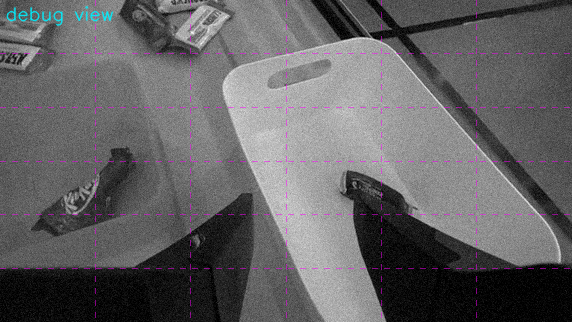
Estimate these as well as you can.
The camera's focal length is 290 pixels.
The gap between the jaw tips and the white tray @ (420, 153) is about 15.6 centimeters.
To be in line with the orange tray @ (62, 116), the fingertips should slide 18.6 centimeters to the left.
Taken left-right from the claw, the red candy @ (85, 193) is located 14.9 centimeters to the left.
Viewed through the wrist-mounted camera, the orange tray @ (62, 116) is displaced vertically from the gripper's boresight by 0.7 centimeters up.
